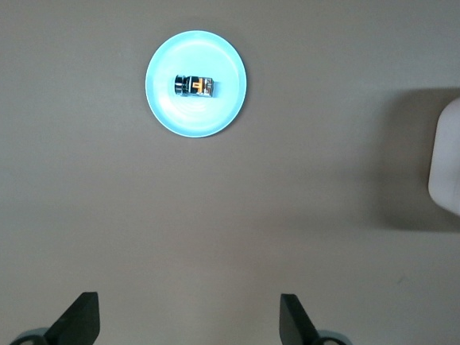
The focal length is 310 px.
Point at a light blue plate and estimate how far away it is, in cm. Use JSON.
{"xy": [191, 121], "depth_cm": 58.3}
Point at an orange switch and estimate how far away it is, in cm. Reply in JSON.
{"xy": [195, 85], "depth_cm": 54.0}
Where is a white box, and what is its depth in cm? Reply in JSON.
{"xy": [449, 159], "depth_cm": 48.3}
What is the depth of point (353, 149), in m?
0.563
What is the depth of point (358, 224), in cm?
58.9
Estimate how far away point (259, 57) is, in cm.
55.1
